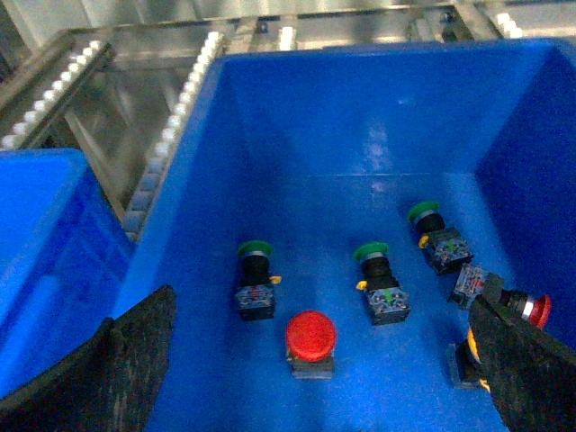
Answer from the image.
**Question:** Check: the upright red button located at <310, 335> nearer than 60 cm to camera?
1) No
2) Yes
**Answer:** 2

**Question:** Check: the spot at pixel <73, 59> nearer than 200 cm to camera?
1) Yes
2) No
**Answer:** 1

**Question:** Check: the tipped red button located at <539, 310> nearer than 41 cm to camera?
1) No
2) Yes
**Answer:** 2

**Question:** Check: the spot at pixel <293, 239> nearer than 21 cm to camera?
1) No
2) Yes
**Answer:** 1

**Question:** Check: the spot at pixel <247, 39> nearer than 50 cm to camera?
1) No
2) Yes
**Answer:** 1

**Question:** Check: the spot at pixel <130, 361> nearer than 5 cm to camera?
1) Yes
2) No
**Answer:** 2

